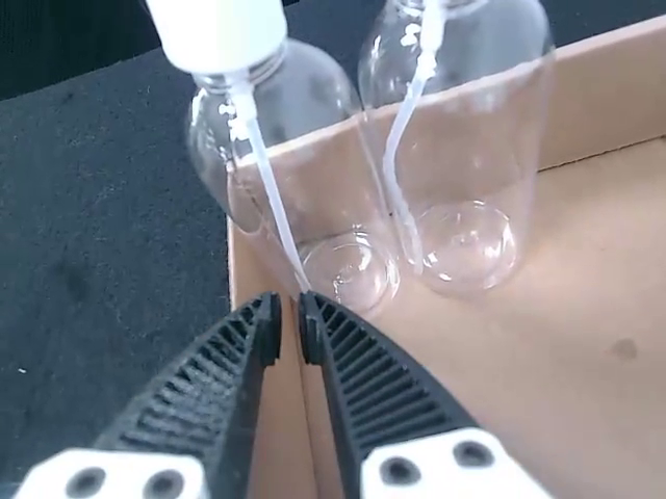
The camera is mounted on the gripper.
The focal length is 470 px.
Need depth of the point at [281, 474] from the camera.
4.9 in
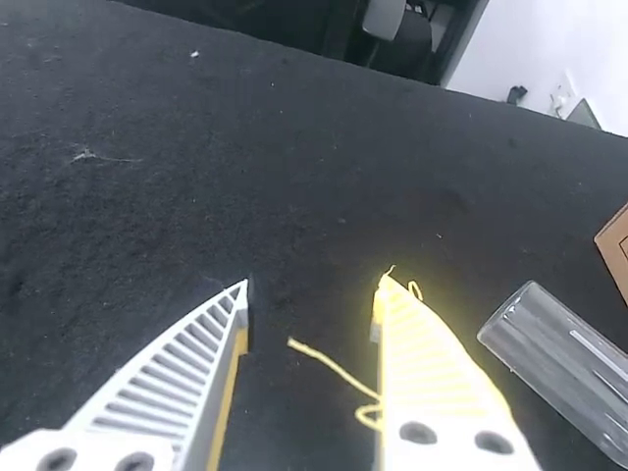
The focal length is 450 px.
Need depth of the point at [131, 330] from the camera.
8.2 in
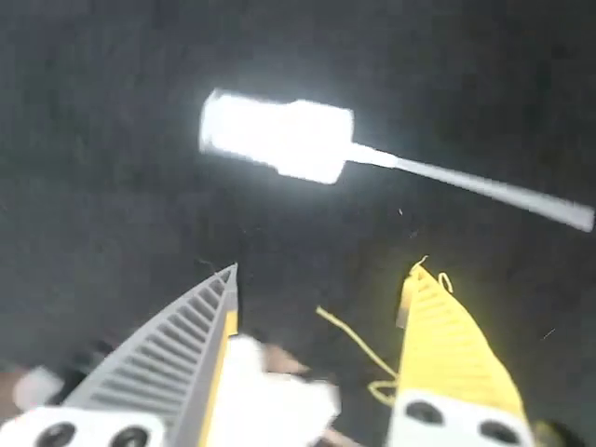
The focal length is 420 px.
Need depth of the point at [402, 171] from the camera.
5.9 in
